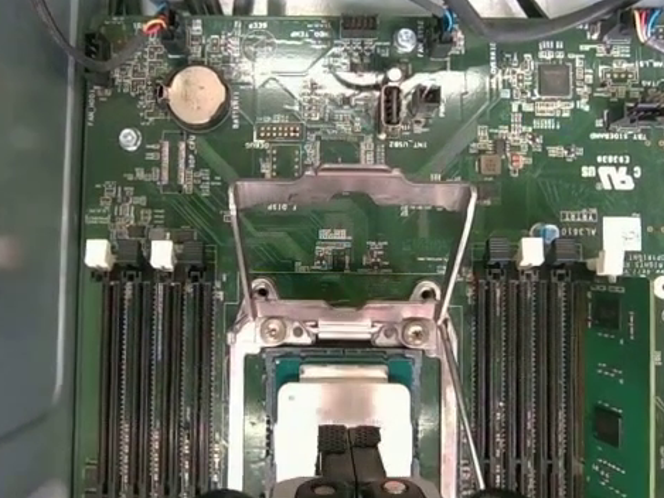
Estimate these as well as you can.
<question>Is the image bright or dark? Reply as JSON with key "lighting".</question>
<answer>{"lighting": "bright"}</answer>
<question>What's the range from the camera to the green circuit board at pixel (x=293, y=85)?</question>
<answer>Somewhere near 7.6 inches.</answer>
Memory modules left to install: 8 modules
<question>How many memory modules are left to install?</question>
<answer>There are 8 modules left to install.</answer>
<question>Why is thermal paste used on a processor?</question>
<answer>To help transfer heat to the cooler.</answer>
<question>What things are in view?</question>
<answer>Green motherboard, processor, open metal socket frame, memory slots, coin battery, cables, black gripper tips.</answer>
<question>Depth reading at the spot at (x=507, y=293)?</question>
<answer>Roughly 7.4 inches from the viewpoint.</answer>
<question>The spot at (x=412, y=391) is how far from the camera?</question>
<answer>The camera is 7.2 inches from the spot at (x=412, y=391).</answer>
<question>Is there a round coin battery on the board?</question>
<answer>Yes, near the top left.</answer>
